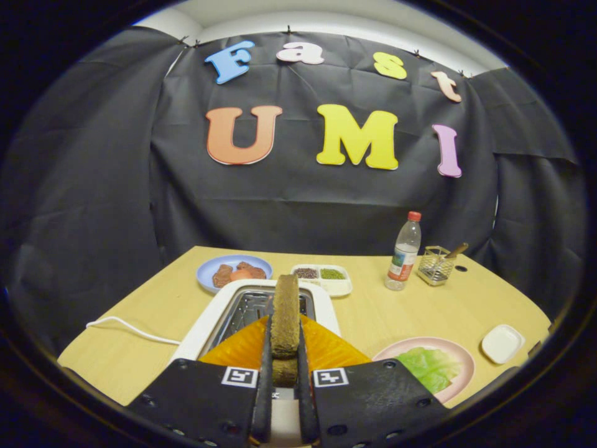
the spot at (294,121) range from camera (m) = 0.73
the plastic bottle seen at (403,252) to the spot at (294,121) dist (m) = 0.70
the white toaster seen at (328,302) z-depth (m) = 0.18
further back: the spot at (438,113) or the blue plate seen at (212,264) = spot at (438,113)
